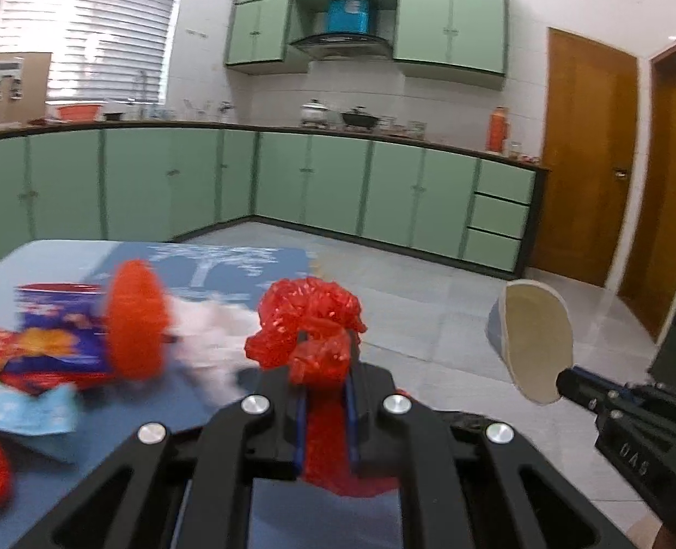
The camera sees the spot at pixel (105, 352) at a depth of 0.20 m.
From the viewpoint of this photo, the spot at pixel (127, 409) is 0.19 m away.
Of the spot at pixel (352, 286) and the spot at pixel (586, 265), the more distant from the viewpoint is the spot at pixel (586, 265).
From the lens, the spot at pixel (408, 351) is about 1.23 m away.
